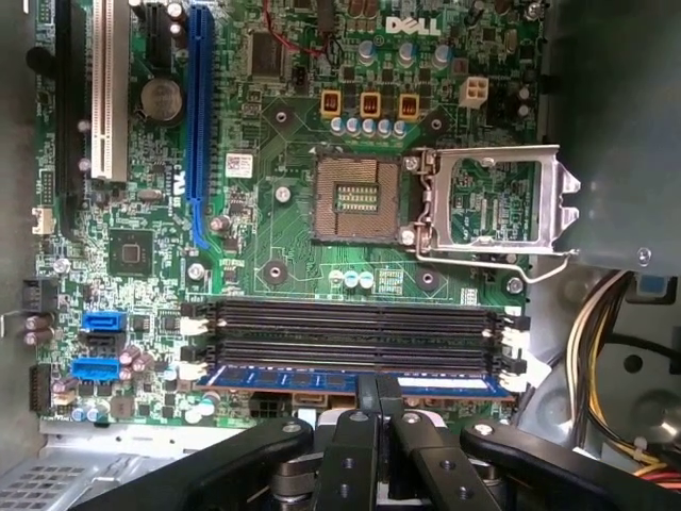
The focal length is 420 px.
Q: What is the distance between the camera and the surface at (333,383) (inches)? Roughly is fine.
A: about 7 in
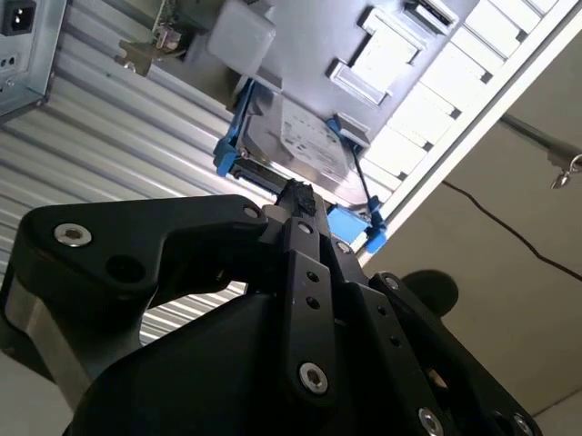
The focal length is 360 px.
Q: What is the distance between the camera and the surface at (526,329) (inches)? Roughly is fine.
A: about 70 in
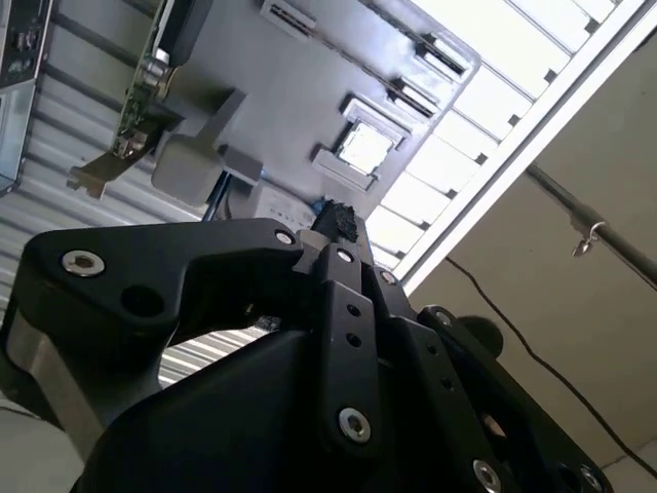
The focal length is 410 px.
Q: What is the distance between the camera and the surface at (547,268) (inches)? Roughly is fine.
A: about 57 in
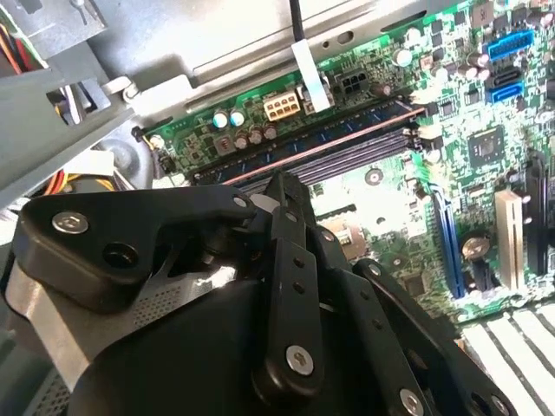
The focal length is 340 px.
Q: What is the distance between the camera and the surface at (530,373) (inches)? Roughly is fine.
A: about 10 in
